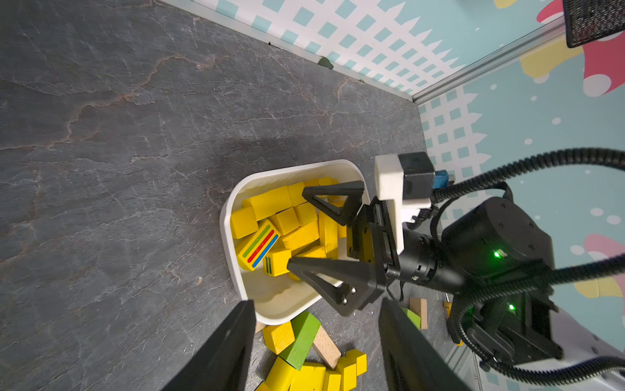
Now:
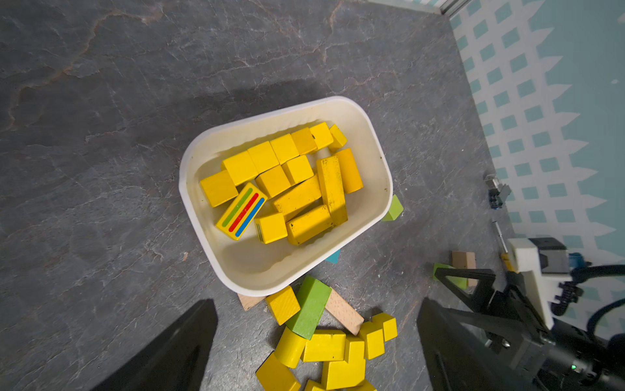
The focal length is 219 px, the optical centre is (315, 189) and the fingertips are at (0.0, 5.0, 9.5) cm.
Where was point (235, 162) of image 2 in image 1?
[259, 200]
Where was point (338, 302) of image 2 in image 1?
[322, 336]
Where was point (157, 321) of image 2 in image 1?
[164, 344]
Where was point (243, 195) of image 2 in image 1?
[262, 231]
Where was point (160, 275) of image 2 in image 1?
[175, 297]
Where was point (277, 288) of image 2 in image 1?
[286, 318]
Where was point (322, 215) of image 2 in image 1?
[320, 255]
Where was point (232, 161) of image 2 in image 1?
[257, 199]
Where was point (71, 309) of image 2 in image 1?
[85, 326]
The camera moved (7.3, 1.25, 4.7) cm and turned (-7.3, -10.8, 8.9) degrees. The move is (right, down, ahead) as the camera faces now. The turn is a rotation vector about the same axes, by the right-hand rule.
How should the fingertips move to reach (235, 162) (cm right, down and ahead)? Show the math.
Same point in image 1: (259, 200)
Lens distortion: small
Corrected for the turn = (259, 200) rotated by (7.3, 10.8, -8.9) degrees = (301, 177)
Disparity in x = 301 - 235 = 66 px
Pixels from centre = 301 - 315 = -14 px
Depth = (focal length × move right - pixels from centre × move ahead) / disparity = (219 × 7.3 - (-14) × 4.7) / 66 = (1598.7 - (-65.8)) / 66 = 1664.5 / 66 = 25.2 cm
Right of the camera = (x - centre x) × depth / focal length = (235 - 315) × 25.2 / 219 = -9.2 cm
Down from the camera = (y - centre y) × depth / focal length = (162 - 189) × 25.2 / 219 = -3.1 cm
Offset = (right, down, depth) - fingertips = (-9.2, -3.1, 25.2) - (0.0, 5.0, 9.5) = (-9.2, -8.1, 15.7) cm
Between the fingers? no
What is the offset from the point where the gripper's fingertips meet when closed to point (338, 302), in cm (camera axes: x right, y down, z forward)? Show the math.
Same point in image 1: (322, 336)
Lens distortion: small
Corrected for the turn = (322, 336) rotated by (7.3, 10.8, -8.9) degrees = (382, 297)
Disparity in x = 382 - 338 = 44 px
Pixels from centre = 382 - 315 = 67 px
Depth = (focal length × move right - pixels from centre × move ahead) / disparity = (219 × 7.3 - 67 × 4.7) / 44 = (1598.7 - 314.9) / 44 = 1283.8 / 44 = 29.2 cm
Right of the camera ≈ 3.1 cm
Down from the camera ≈ 14.0 cm
Offset = (right, down, depth) - fingertips = (3.1, 14.0, 29.2) - (0.0, 5.0, 9.5) = (3.1, 9.0, 19.7) cm
Between the fingers? no
